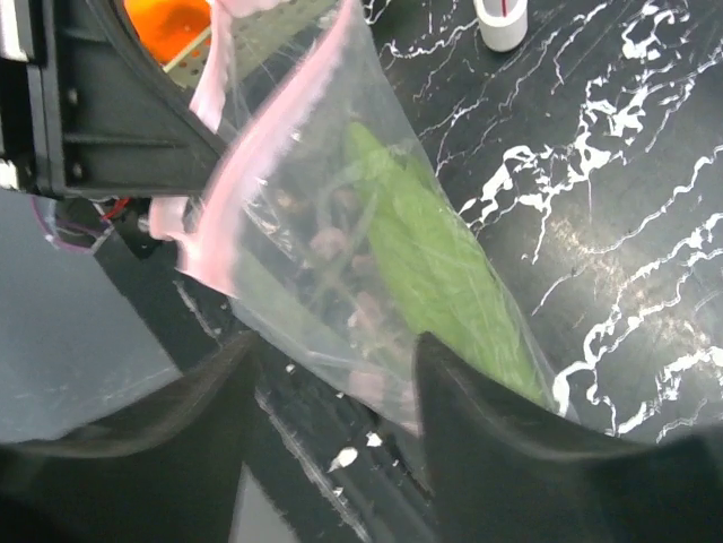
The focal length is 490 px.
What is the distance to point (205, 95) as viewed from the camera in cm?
21.6

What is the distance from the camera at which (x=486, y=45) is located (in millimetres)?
399

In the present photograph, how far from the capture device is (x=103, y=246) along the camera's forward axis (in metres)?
0.52

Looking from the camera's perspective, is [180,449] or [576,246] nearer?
[180,449]

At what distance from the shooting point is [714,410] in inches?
13.20

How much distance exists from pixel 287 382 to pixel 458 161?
0.24 metres

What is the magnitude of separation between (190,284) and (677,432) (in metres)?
0.42

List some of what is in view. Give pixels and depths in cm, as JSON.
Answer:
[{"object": "orange ball", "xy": [166, 23], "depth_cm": 38.0}]

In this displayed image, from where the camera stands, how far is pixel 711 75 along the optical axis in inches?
13.71

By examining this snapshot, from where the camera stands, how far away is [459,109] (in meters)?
0.40

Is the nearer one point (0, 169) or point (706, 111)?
point (0, 169)

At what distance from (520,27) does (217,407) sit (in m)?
0.37

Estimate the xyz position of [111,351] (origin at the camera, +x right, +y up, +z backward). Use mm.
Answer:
(-265, -84, -504)

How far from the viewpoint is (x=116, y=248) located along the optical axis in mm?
509

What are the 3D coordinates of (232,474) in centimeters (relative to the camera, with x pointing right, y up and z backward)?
(-3.1, -4.8, -11.4)

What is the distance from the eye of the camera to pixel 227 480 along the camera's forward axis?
109 mm

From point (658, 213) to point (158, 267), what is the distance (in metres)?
0.44

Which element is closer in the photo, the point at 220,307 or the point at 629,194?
the point at 629,194
